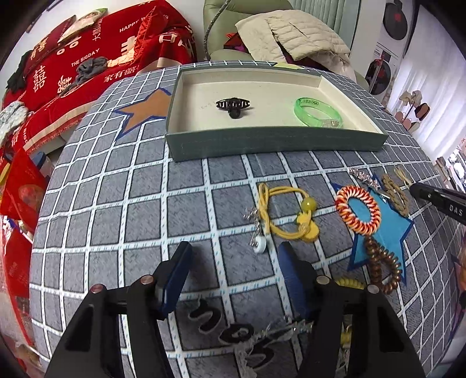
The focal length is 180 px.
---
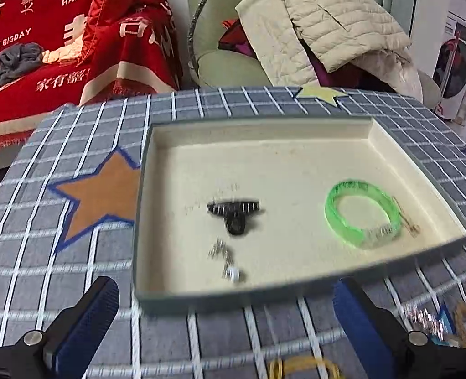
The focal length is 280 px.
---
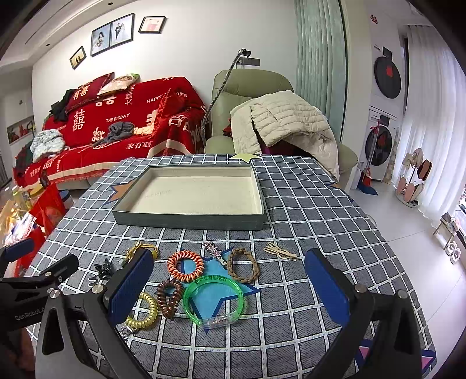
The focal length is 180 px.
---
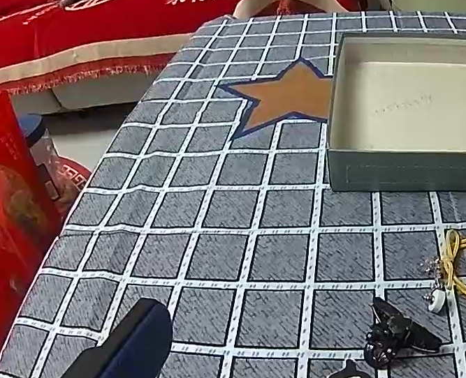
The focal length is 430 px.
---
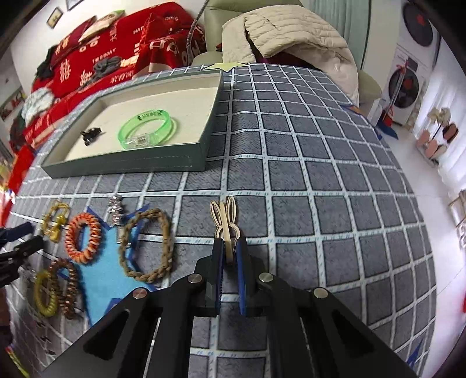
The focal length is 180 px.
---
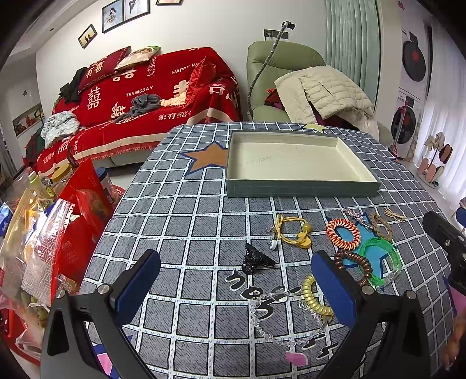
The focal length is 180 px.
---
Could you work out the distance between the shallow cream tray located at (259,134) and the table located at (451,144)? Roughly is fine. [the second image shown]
355 millimeters
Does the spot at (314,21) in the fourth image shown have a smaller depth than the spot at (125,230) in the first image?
nope
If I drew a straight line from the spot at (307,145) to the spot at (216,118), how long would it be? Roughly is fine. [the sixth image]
699 millimeters
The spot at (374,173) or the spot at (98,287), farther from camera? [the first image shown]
the spot at (374,173)
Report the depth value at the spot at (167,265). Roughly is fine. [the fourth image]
272 millimeters
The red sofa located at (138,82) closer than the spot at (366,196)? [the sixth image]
nope
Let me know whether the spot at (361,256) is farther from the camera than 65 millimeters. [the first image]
yep
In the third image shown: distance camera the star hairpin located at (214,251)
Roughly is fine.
264 millimeters
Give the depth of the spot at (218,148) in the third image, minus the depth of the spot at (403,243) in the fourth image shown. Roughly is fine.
639 millimeters
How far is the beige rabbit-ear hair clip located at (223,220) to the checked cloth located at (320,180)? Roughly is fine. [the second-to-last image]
101 millimeters
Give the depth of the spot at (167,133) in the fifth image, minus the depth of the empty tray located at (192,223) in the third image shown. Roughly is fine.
-103 millimeters
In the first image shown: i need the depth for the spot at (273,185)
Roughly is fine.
158 millimeters
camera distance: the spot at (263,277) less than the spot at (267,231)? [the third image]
yep
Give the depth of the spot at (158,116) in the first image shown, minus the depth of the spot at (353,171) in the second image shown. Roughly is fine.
-84 millimeters
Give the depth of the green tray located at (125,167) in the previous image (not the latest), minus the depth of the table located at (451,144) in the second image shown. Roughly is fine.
-212 millimeters
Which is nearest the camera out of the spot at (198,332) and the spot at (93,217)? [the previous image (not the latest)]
the spot at (198,332)
